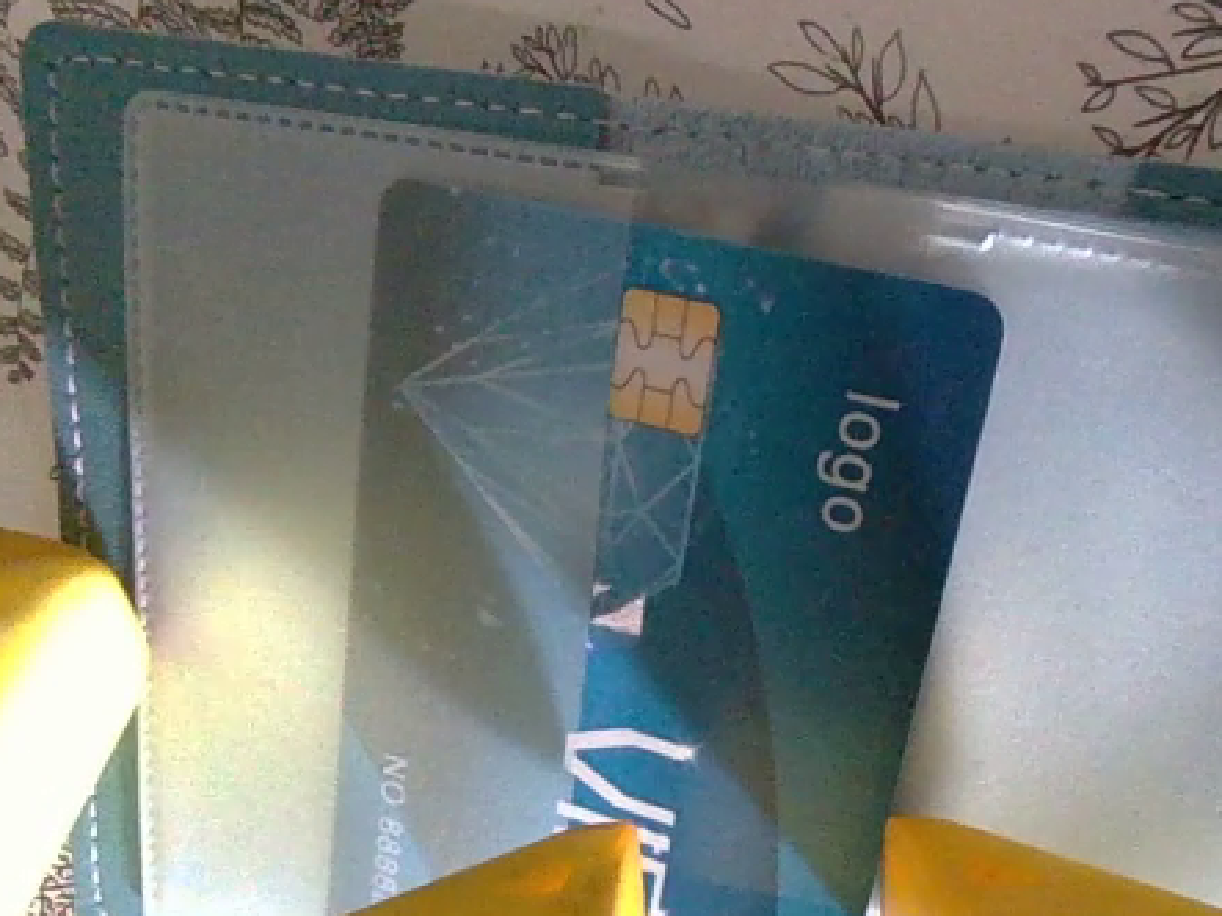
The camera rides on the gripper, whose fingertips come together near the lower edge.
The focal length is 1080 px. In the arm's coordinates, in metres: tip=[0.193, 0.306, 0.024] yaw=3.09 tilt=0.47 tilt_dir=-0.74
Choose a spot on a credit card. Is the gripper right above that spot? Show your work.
Credit card: at (801, 492)
Spot straight below the gripper: (786, 844)
Gap right in the picture ~ 0.002 m
Gap up in the picture ~ 0.033 m
Picture right, in the arm's axes = (cos(yaw), sin(yaw)) = (cos(3.09), sin(3.09)) = (-0.999, 0.052)
Picture up, in the arm's axes = (-sin(yaw), cos(yaw)) = (-0.052, -0.999)
Move = gap right * picture right + gap up * picture up = 0.002 * (-0.999, 0.052) + 0.033 * (-0.052, -0.999) = (-0.004, -0.033) m
Goal = tip + move = (0.193, 0.306) + (-0.004, -0.033) = (0.189, 0.273) m
Distance to move = sqrt((-0.004)**2 + (-0.033)**2) = 0.033 m
Lined up (within 0.02 m)? 0.033 >= 0.02, so no
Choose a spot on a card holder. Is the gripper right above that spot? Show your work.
Card holder: at (95, 164)
Spot straight below the gripper: (786, 844)
Gap right in the picture ~ -0.075 m
Gap up in the picture ~ 0.065 m
Picture right, in the arm's axes = (cos(yaw), sin(yaw)) = (cos(3.09), sin(3.09)) = (-0.999, 0.052)
Picture up, in the arm's axes = (-sin(yaw), cos(yaw)) = (-0.052, -0.999)
Move = gap right * picture right + gap up * picture up = -0.075 * (-0.999, 0.052) + 0.065 * (-0.052, -0.999) = (0.072, -0.069) m
Goal = tip + move = (0.193, 0.306) + (0.072, -0.069) = (0.265, 0.237) m
Distance to move = sqrt(0.072**2 + (-0.069)**2) = 0.100 m
Lined up (within 0.02 m)? 0.100 >= 0.02, so no
